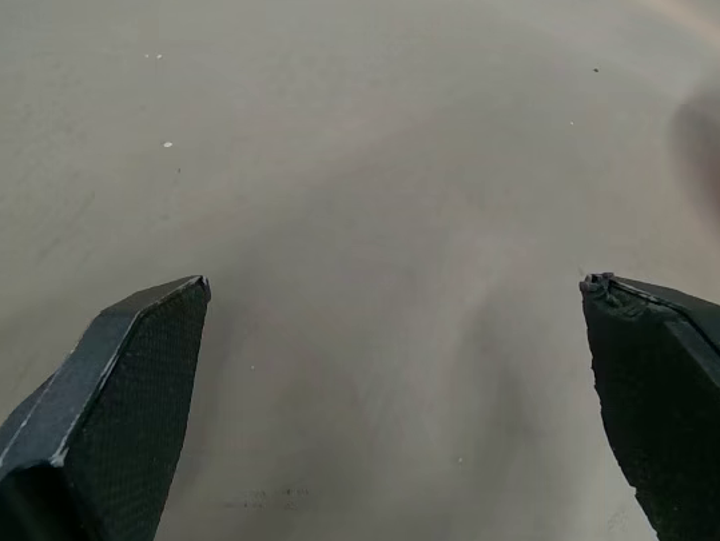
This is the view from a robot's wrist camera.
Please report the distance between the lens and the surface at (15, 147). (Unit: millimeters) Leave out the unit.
135

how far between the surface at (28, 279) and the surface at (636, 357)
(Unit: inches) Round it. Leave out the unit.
5

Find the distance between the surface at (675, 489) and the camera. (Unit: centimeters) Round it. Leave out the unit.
7

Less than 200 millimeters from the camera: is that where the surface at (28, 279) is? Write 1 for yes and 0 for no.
1

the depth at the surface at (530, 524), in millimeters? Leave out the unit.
109

